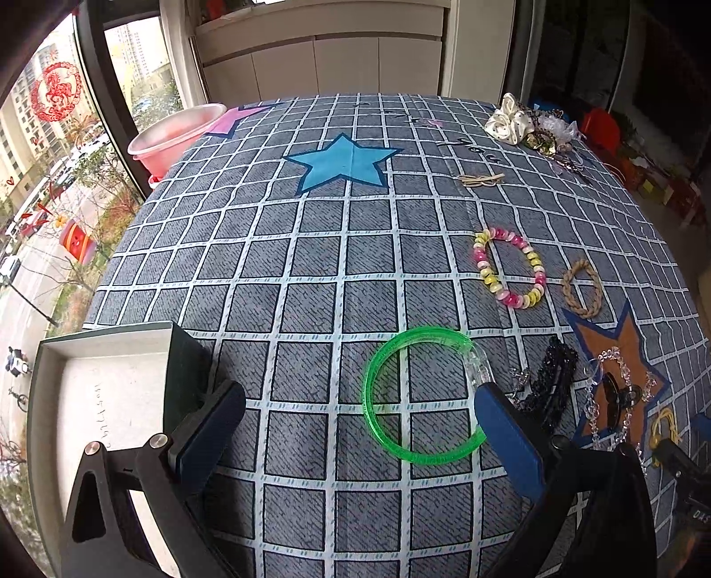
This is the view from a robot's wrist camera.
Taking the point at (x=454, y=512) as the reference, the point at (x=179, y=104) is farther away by 0.765m.
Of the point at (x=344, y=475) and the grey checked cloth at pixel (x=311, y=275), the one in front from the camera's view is the point at (x=344, y=475).
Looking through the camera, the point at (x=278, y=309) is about 0.173m away.
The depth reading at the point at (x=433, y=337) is 0.156m.
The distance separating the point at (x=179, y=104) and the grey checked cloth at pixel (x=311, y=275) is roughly 1.482m.
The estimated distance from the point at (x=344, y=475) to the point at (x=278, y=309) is 0.108m.
